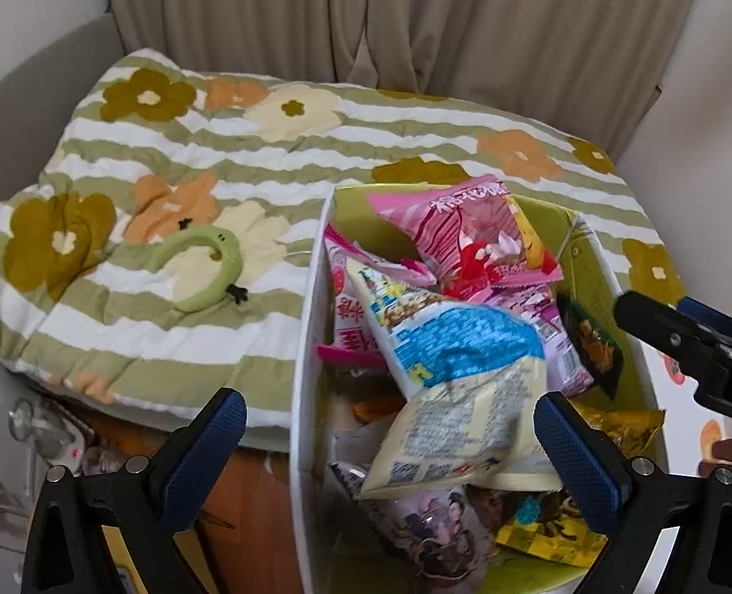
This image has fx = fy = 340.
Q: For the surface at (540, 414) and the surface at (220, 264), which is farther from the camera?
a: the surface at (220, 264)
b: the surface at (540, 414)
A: a: the surface at (220, 264)
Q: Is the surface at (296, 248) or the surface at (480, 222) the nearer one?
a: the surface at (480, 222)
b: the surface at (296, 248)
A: a: the surface at (480, 222)
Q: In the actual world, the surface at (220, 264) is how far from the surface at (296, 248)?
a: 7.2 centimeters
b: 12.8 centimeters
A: b: 12.8 centimeters
